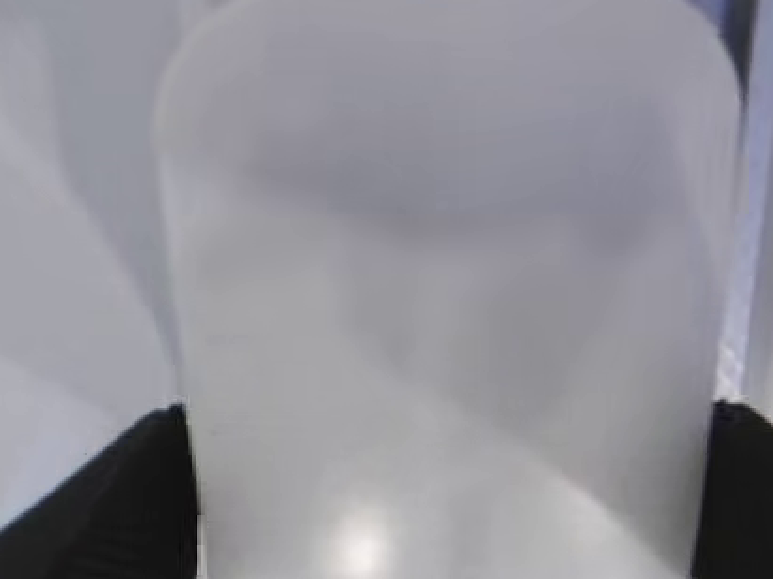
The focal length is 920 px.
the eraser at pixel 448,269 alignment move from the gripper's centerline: 0 inches right, then 1 inch up
